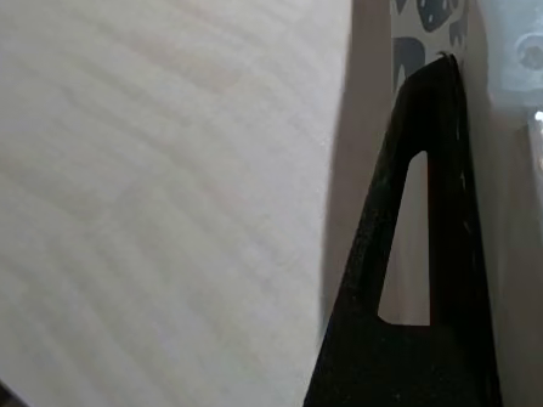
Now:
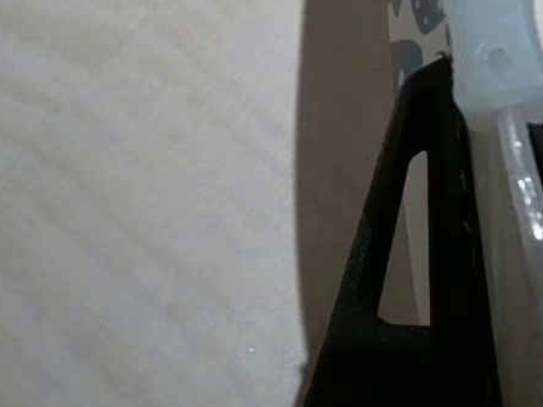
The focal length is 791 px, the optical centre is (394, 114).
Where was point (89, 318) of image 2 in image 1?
[204, 284]
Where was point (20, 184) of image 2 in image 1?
[157, 178]
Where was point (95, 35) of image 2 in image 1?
[219, 68]
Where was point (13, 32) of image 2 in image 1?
[158, 62]
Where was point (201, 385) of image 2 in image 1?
[286, 343]
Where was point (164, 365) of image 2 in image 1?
[259, 325]
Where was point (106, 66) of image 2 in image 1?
[227, 92]
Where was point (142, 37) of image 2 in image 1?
[256, 71]
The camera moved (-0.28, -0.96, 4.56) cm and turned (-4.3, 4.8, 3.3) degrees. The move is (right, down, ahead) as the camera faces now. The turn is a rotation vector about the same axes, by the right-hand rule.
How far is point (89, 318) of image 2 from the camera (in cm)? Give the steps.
In image 1: (204, 284)
Lens distortion: small
Corrected for the turn = (204, 284) rotated by (4.3, -4.8, -3.3) degrees = (144, 239)
Disparity in y = 239 − 318 = -79 px
Pixels from centre = 239 − 114 = 125 px
Depth = (focal length × move down − pixels from centre × move ahead) ÷ disparity = (791 × (-0.96) − 125 × 4.56) ÷ (-79) = (-759.36 − 570) ÷ (-79) = -1329.36 ÷ (-79) = 16.8 cm
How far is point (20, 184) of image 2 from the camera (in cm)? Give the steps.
In image 1: (157, 178)
Lens distortion: small
Corrected for the turn = (157, 178) rotated by (4.3, -4.8, -3.3) degrees = (86, 135)
Disparity in x = 86 − 20 = 66 px
Pixels from centre = 86 − 394 = -308 px
Depth = (focal length × move right − pixels from centre × move ahead) ÷ disparity = (791 × (-0.28) − (-308) × 4.56) ÷ 66 = (-221.48 − (-1404.48)) ÷ 66 = 1183 ÷ 66 = 17.9 cm
